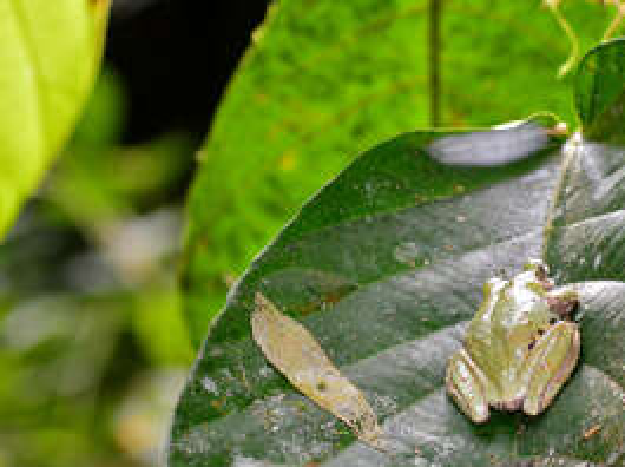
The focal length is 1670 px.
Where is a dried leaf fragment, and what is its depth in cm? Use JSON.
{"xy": [312, 369], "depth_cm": 30.2}
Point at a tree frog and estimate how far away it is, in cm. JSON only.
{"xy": [515, 347], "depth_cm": 28.9}
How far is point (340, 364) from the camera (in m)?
0.308
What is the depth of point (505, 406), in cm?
29.6
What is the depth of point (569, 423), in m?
0.302
